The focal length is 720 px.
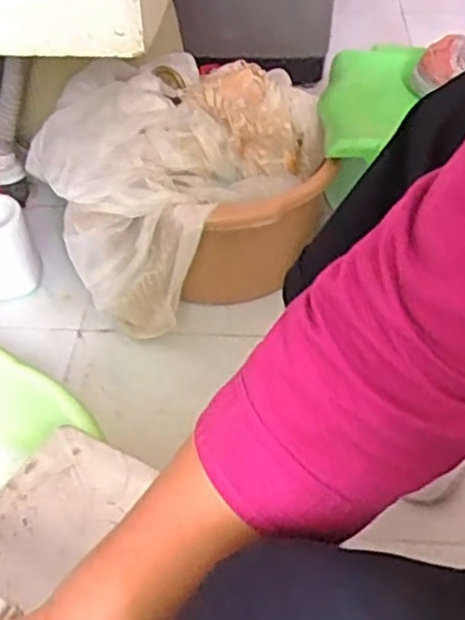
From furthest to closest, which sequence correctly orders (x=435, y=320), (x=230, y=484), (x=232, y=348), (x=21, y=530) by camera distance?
(x=232, y=348)
(x=21, y=530)
(x=230, y=484)
(x=435, y=320)

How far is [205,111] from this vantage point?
3.064 ft

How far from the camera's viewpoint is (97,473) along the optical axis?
0.661m

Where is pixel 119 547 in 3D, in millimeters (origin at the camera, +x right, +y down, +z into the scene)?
(-58, 121, 383)

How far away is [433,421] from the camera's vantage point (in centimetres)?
31.8

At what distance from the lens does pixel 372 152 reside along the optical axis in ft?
3.050

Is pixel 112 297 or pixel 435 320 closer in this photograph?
pixel 435 320

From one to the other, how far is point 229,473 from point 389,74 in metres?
0.844

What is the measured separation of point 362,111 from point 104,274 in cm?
42.5

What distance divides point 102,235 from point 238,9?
0.638m

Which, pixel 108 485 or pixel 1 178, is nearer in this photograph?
pixel 108 485

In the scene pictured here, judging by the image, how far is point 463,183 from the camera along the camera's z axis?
27.3 cm

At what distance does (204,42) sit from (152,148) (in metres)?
0.528

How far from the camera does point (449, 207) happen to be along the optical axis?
27.8cm

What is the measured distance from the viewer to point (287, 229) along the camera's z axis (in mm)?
1123

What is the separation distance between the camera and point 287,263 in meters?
1.162

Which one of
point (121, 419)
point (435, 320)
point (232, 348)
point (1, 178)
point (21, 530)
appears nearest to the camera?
point (435, 320)

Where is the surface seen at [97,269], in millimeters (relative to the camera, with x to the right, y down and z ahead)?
(-188, -57, 1005)

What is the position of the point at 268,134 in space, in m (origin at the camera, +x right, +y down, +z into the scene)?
(0.049, -0.240, 0.968)

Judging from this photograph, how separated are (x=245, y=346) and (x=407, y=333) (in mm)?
733

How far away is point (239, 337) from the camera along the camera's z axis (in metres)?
1.037

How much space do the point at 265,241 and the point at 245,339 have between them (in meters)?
0.174

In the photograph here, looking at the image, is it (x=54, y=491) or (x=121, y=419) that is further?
(x=121, y=419)
